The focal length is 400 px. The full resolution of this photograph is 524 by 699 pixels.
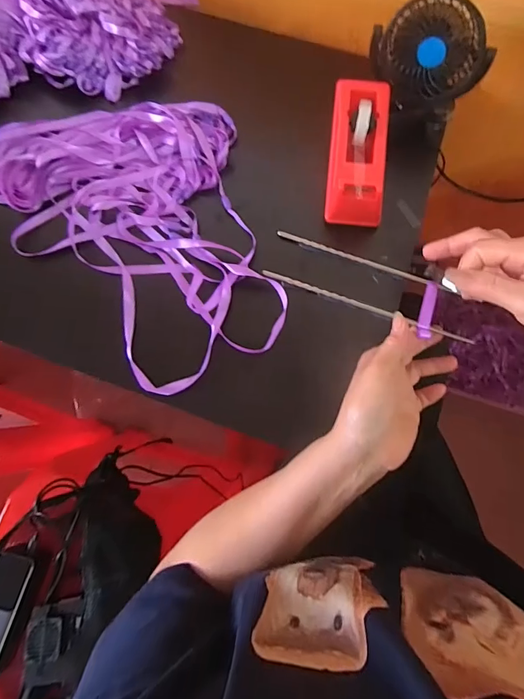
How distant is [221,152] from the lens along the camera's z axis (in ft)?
1.42

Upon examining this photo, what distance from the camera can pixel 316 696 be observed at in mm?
255

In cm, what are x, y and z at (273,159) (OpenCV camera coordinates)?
(1.8, -25.6, 48.6)

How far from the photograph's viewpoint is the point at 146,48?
45.0cm

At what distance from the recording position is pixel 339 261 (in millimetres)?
413

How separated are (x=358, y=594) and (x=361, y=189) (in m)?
0.32

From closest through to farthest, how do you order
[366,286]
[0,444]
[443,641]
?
1. [443,641]
2. [366,286]
3. [0,444]

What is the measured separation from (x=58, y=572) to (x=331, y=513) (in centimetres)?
46.4

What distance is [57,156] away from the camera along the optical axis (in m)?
0.45

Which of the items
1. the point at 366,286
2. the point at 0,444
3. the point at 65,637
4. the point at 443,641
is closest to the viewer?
the point at 443,641

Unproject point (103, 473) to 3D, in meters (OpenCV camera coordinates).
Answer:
(-0.227, 0.166, 0.685)

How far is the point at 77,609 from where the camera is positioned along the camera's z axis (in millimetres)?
613

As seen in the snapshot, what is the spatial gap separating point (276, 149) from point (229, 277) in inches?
8.72

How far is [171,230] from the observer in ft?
1.41

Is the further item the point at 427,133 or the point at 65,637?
the point at 65,637

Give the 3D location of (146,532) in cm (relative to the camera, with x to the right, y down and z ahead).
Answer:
(-15.2, 23.8, 65.5)

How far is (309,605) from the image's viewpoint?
310mm

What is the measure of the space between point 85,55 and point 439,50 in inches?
16.54

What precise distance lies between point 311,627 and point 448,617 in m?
0.09

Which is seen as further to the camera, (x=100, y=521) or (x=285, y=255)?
(x=100, y=521)

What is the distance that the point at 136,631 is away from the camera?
0.33m

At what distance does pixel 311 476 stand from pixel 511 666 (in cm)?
15.9

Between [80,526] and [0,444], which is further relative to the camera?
[0,444]
